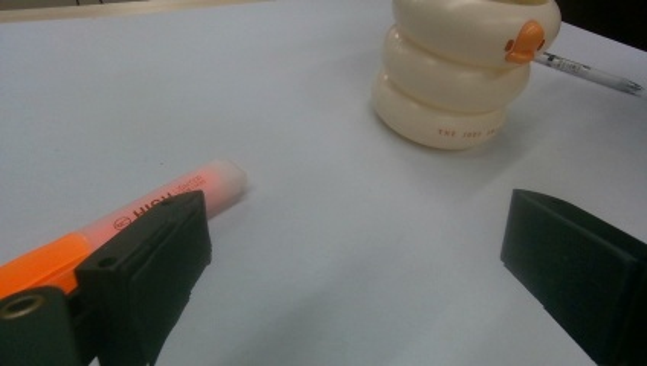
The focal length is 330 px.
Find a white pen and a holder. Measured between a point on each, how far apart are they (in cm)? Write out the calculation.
White pen: pixel (588, 72), depth ≈ 36.4 cm
Holder: pixel (458, 75), depth ≈ 19.5 cm
Offset across the image ≈ 22.3 cm
Depth offset = 36.4 − 19.5 = 16.9 cm
Distance = √(offset across the image² + depth offset²) = √(22.3² + 16.9²) = 28.0 cm
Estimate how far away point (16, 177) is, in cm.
17.8
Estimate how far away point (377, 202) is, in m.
0.198
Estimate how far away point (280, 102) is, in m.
0.258
